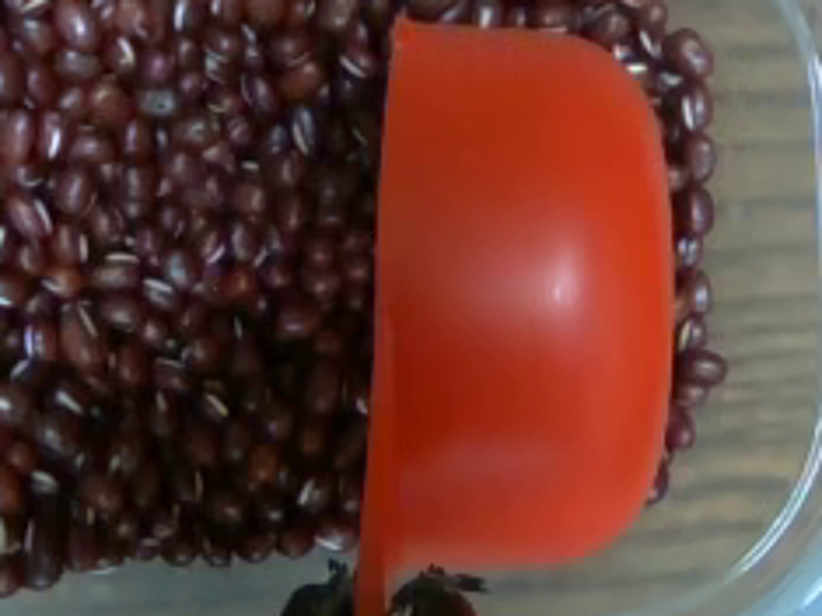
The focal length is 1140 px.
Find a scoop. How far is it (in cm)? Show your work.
Position in the image: (522, 376)
Opposite edges: (372, 391), (665, 407)
Size in the image = sqrt((665 - 372)^2 + (407 - 391)^2) = 293 px
Actual size ≈ 3.0 cm
Distance = focal length * actual size / size in the image = 1140 * 3.0 / 293 = 11.7 cm
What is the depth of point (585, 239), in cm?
11.4
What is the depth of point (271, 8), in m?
0.162
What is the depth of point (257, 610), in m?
0.206
